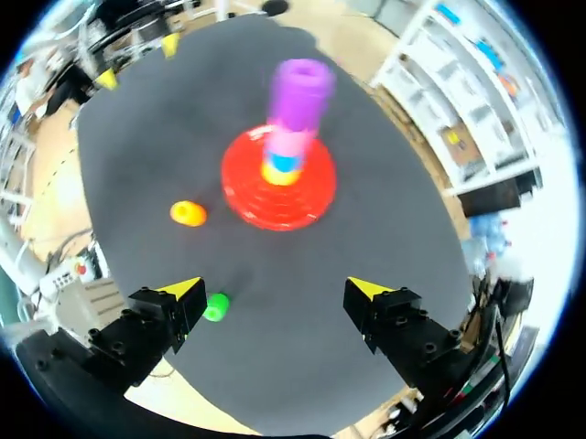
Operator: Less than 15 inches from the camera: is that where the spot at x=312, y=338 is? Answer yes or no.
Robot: Yes.
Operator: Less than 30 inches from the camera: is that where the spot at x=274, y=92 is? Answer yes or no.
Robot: Yes.
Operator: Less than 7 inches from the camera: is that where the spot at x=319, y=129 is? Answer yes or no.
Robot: No.
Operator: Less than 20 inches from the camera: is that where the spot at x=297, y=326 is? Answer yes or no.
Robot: Yes.
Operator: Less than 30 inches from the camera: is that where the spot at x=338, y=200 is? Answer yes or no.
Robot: Yes.
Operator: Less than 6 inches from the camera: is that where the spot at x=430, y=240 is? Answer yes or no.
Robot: No.
